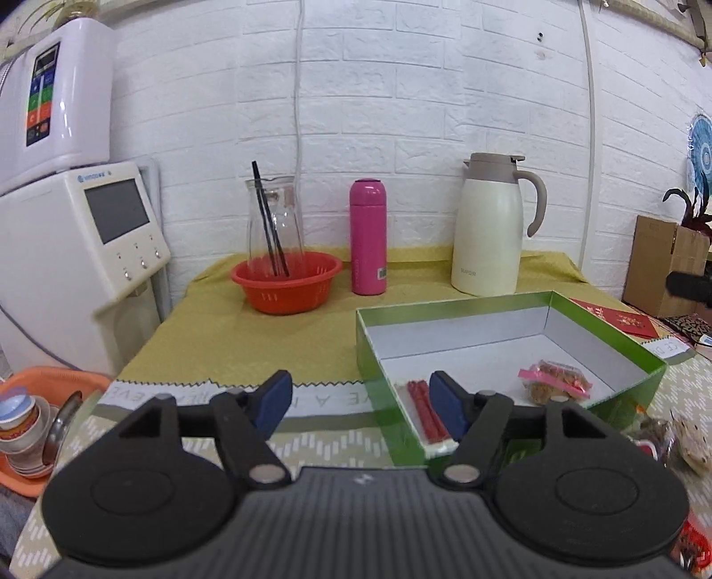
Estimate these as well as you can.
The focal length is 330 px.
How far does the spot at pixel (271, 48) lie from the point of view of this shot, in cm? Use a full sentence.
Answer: The depth of the spot at pixel (271, 48) is 48 cm.
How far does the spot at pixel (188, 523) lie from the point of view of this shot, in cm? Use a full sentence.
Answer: The depth of the spot at pixel (188, 523) is 4 cm.
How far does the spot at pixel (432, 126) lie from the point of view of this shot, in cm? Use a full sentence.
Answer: The depth of the spot at pixel (432, 126) is 57 cm.
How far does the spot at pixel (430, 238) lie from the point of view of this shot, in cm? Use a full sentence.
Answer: The depth of the spot at pixel (430, 238) is 66 cm.
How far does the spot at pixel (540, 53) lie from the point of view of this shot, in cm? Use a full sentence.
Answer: The depth of the spot at pixel (540, 53) is 51 cm.
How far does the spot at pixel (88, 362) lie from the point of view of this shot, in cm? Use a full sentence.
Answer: The depth of the spot at pixel (88, 362) is 42 cm.
